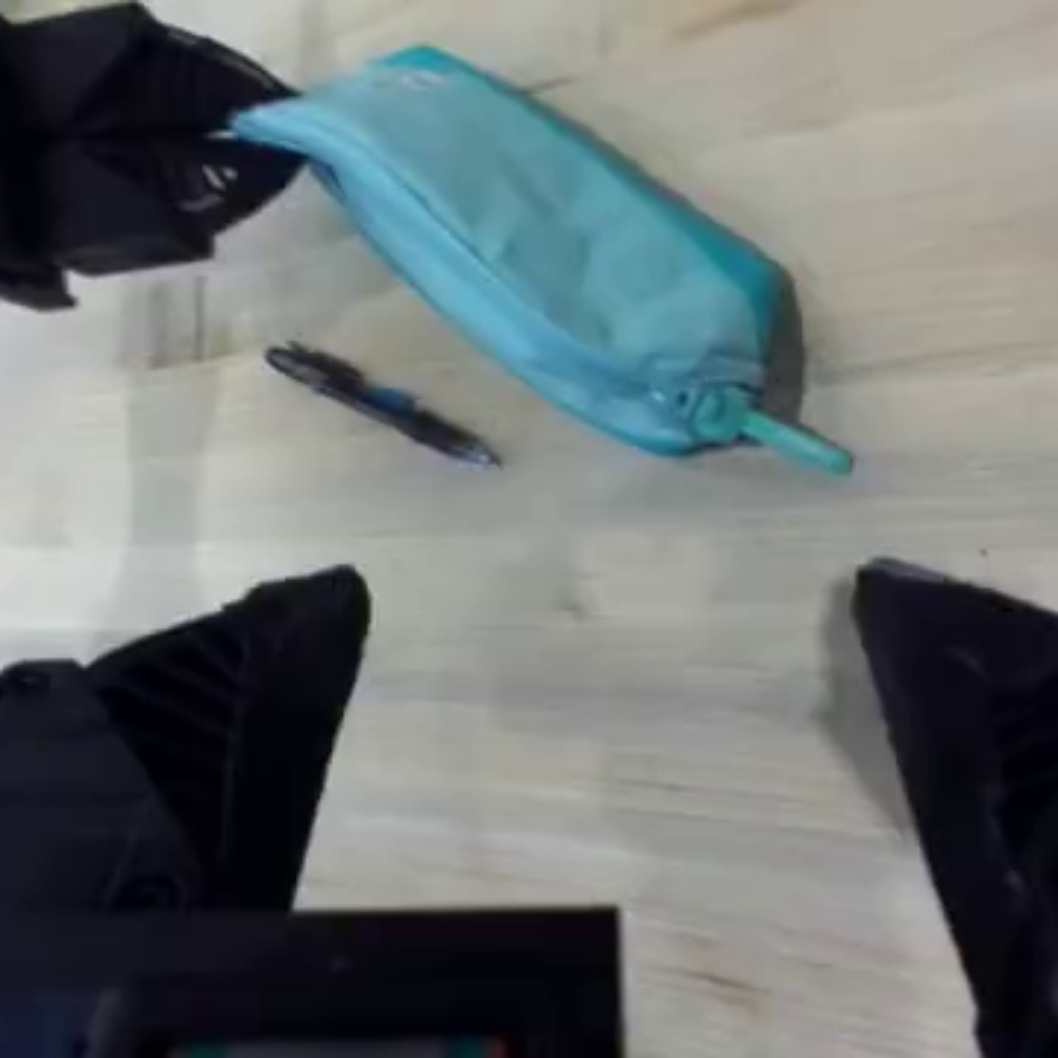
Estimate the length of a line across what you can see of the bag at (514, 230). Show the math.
Physical size ≈ 22.6 cm
Opposite edges: (310, 92), (850, 457)
Size in the image = √((850 − 310)² + (457 − 92)²) = 652 px
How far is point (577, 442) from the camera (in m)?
0.411
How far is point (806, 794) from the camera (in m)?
0.348
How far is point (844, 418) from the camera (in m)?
0.353
